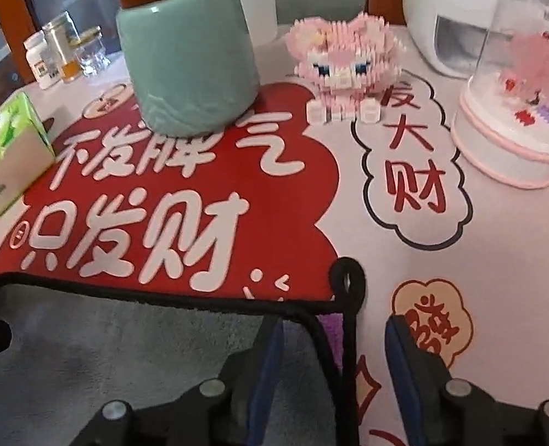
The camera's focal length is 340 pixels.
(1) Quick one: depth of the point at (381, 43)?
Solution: Approximately 0.221 m.
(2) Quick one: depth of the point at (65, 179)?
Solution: Approximately 0.289 m.
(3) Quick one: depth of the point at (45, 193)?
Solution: Approximately 0.283 m.
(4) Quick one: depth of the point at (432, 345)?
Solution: Approximately 0.155 m.
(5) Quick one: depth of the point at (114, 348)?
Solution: Approximately 0.171 m.
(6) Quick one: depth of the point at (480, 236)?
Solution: Approximately 0.187 m.
